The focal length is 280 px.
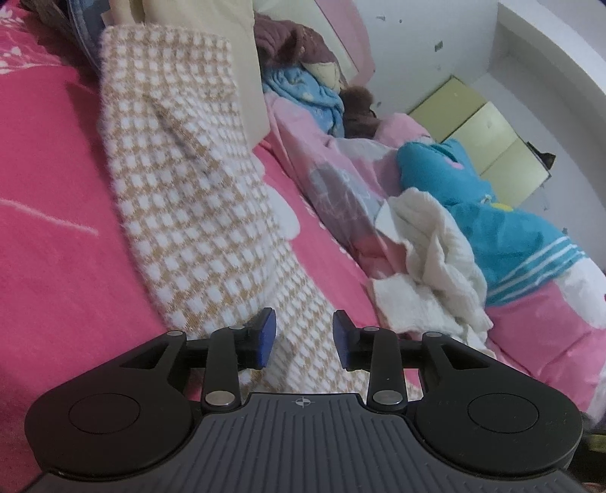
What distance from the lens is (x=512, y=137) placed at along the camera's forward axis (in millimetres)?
1417

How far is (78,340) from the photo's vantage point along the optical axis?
0.069m

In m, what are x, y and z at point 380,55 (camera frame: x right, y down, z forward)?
(0.390, -0.999, 1.174)

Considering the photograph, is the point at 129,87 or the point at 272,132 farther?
the point at 272,132

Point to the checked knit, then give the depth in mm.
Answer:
(189, 197), 151 mm

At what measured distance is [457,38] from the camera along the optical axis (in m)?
1.232

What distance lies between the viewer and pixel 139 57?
0.131 meters

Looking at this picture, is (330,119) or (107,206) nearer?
(107,206)

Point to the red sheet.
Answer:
(49, 227)

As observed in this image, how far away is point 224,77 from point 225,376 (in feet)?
0.703

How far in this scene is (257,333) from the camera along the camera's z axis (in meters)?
0.103

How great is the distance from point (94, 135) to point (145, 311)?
4.82 inches

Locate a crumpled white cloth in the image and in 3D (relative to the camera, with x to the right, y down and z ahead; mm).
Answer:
[435, 265], at (183, 25, 368)

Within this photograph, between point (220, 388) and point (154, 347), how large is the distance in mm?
35

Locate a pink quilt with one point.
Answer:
[341, 170]

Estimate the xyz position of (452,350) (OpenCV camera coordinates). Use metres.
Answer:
(0.050, 0.035, 0.082)

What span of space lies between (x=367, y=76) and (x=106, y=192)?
4.623 ft

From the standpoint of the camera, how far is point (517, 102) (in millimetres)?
1614

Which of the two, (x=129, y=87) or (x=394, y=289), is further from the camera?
(x=394, y=289)

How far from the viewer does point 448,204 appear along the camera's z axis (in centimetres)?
50.2

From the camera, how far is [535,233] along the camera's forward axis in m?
0.427
